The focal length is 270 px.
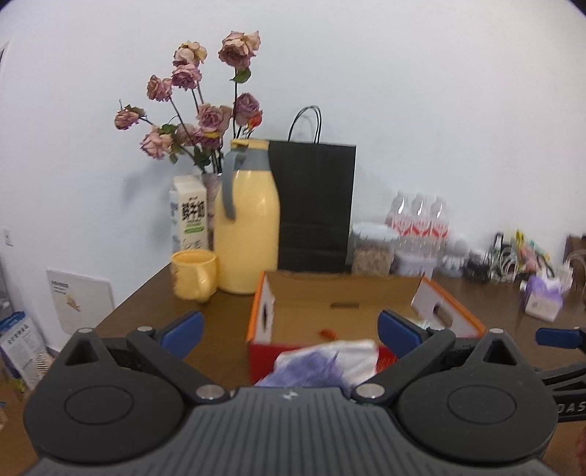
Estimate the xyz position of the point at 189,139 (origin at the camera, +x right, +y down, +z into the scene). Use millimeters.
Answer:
(-252, -259, 607)

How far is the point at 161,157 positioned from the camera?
52.6 centimetres

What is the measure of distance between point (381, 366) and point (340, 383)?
0.059 metres

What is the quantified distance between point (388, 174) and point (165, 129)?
0.604 meters

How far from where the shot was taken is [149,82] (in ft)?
1.592

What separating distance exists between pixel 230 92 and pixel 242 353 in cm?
67.6

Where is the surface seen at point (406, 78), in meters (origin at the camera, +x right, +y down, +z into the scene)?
(0.338, -0.489, 0.645)

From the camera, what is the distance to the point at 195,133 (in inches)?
20.58

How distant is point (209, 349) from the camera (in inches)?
14.64

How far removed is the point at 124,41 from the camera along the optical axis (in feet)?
2.040

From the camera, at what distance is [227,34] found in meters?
0.628

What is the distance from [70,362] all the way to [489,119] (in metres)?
1.039

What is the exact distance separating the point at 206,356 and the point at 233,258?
0.742 feet

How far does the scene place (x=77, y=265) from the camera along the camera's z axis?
0.848m

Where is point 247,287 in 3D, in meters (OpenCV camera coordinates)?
(-0.089, 0.087, 0.550)

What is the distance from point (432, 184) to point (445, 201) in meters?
0.068

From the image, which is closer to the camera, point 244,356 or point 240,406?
point 240,406

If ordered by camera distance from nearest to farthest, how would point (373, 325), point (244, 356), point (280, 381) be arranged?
point (280, 381) < point (244, 356) < point (373, 325)

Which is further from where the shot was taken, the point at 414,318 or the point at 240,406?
the point at 414,318

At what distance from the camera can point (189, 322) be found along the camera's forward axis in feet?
0.393

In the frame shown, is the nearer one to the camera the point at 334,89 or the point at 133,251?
the point at 334,89

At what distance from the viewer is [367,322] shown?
47.1 cm

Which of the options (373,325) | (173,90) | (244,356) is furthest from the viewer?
(173,90)
